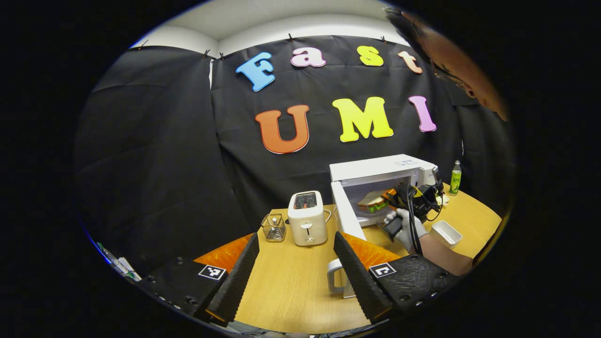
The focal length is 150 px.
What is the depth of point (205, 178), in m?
0.67
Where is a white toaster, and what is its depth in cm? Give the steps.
Pixel: (305, 207)
Edges: (288, 221), (324, 216)
Size in the image = √((324 − 288)² + (221 − 216)²) = 36 px
True size ≈ 11.1 cm
Distance = focal length × true size ÷ size in the image = 150 × 11.1 ÷ 36 = 46.2 cm
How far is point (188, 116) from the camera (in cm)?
56.8
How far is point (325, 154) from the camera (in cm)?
82.5
